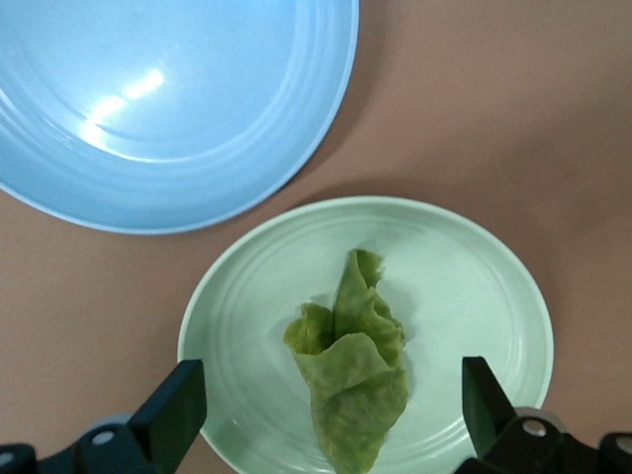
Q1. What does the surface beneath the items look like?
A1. It is a plain, brownish-tan flat surface.

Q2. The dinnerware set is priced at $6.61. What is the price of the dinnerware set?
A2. $6.61

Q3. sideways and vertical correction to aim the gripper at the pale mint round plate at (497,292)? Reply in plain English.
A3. Adjust 81 millimetres to the right and 6 millimetres up.

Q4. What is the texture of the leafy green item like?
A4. It looks wrinkled and folded, with ruffled edges.

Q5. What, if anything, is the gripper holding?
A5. The gripper's jaws are open and not holding anything.

